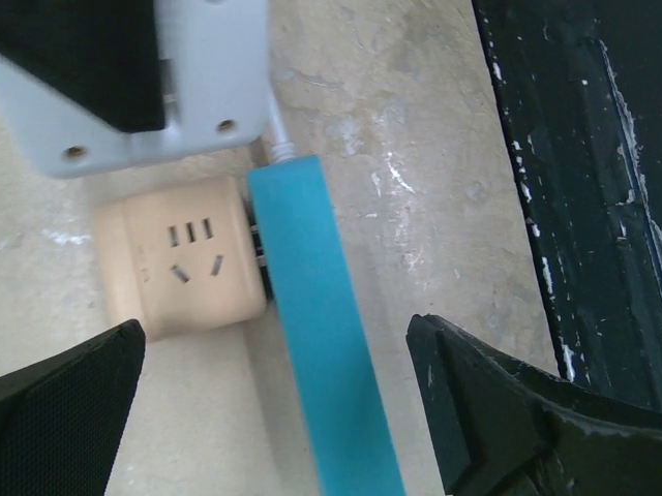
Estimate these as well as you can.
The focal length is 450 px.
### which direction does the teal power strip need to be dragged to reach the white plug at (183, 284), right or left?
left

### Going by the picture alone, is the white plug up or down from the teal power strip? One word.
up

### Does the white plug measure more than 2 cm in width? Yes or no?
Yes.

